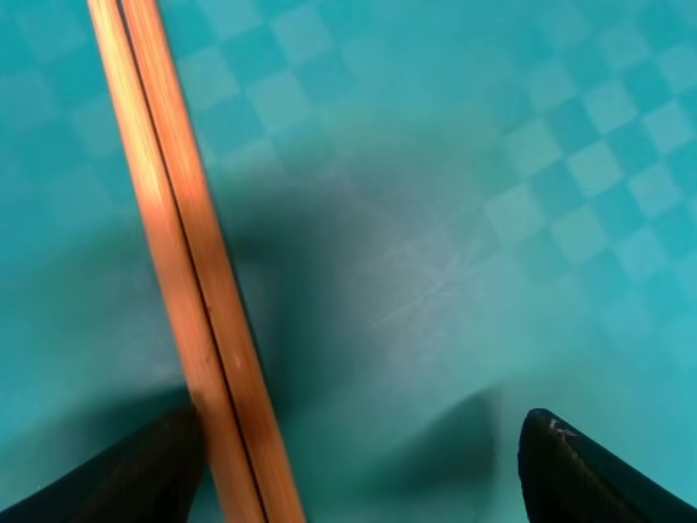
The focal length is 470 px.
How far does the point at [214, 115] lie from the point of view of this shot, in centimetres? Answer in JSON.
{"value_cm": 11.2}
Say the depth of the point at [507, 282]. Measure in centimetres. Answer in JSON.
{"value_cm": 11.6}
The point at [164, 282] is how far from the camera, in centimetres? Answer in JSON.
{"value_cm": 10.6}
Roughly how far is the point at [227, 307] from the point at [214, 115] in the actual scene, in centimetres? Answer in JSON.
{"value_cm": 4.5}
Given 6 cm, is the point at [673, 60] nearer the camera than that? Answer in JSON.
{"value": false}
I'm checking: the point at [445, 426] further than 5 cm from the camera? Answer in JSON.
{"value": true}
